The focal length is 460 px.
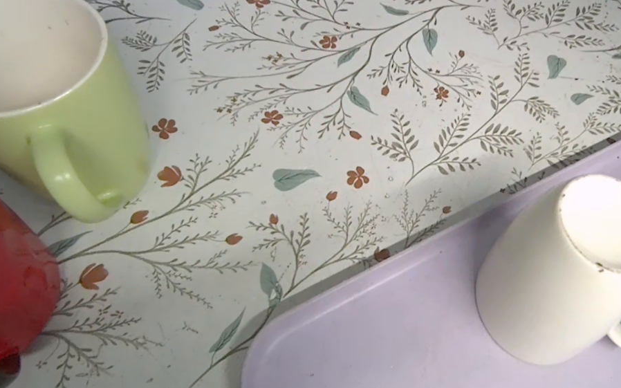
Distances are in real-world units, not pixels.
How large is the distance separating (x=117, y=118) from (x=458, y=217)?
0.709 ft

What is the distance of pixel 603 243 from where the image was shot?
192mm

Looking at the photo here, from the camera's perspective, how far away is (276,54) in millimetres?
408

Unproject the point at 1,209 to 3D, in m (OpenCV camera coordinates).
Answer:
(-0.144, 0.007, 0.271)

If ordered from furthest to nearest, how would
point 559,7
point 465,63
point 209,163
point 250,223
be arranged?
point 559,7 → point 465,63 → point 209,163 → point 250,223

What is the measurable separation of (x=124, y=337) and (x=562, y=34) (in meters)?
0.42

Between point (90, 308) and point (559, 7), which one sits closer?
point (90, 308)

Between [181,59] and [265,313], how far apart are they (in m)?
0.21

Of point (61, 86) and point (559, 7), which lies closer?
point (61, 86)

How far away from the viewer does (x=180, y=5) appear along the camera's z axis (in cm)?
43.9

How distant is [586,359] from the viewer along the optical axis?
26.1 centimetres

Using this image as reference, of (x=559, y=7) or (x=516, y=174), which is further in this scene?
(x=559, y=7)

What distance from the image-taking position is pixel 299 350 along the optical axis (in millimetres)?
283

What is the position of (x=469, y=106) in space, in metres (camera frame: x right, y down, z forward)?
(0.134, -0.069, 0.371)

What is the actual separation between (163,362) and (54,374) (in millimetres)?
55

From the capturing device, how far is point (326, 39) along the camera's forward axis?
1.362ft

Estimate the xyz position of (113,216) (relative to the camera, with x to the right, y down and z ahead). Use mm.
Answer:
(-120, 14, 341)

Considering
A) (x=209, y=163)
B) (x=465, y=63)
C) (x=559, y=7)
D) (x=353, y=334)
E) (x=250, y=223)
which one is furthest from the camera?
(x=559, y=7)

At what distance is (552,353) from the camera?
0.24m

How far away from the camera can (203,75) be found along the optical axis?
39.9cm

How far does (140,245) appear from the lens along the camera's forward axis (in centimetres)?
32.9

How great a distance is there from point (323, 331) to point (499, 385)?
4.35 inches

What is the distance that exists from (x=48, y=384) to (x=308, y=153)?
0.639ft
